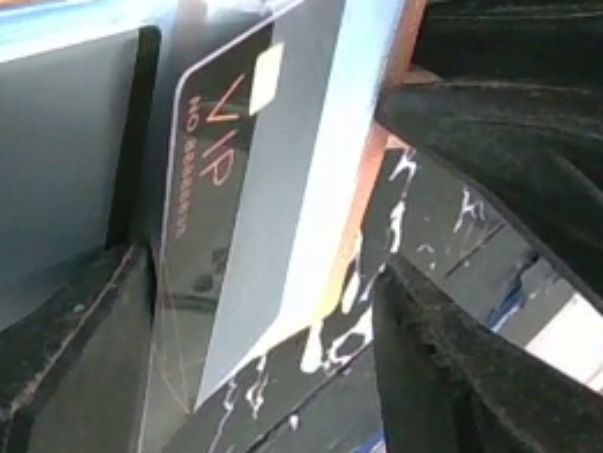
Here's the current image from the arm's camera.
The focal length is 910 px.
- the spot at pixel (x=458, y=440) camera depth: 7.9 cm
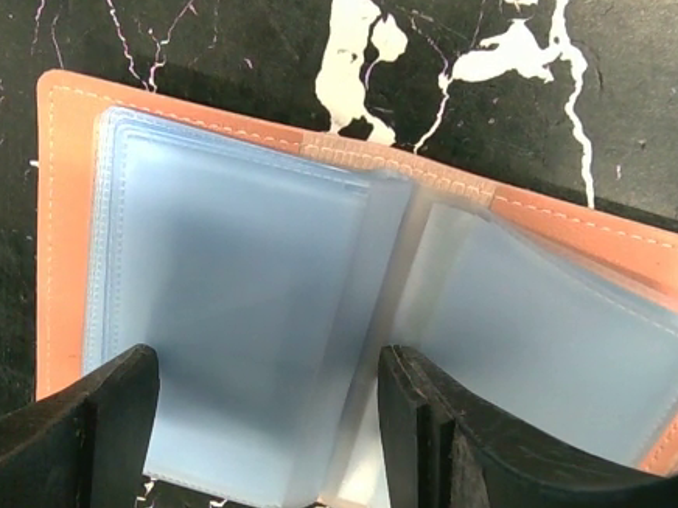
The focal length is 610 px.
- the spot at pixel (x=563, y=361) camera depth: 13.3 cm
